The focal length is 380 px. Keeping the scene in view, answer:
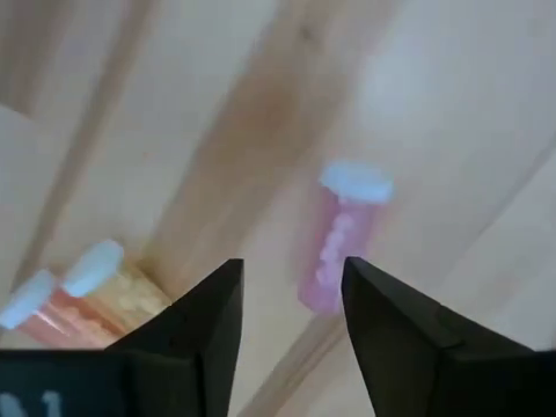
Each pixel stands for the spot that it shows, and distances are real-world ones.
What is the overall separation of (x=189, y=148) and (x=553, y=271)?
194 mm

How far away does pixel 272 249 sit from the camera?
17.3cm

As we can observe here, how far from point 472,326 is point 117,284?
140 millimetres

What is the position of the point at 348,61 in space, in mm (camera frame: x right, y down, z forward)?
(26, -55, 143)

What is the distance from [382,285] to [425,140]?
9.5 cm

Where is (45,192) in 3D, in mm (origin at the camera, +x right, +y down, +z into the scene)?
(-95, -6, 148)

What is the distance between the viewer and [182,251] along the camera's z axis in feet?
0.548

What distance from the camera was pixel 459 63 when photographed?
148 mm

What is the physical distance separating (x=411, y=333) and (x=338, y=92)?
0.105 meters

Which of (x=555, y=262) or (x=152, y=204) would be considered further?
(x=555, y=262)

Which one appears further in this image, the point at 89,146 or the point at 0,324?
the point at 0,324

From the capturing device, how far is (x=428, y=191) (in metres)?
0.171

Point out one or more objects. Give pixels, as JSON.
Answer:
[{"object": "pink bottle", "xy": [339, 249]}]

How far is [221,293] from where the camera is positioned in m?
0.080

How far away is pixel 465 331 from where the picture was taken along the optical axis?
0.065 meters

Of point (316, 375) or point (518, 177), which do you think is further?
point (316, 375)

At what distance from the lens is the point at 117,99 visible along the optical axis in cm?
13.7

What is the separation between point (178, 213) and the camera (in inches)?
6.27
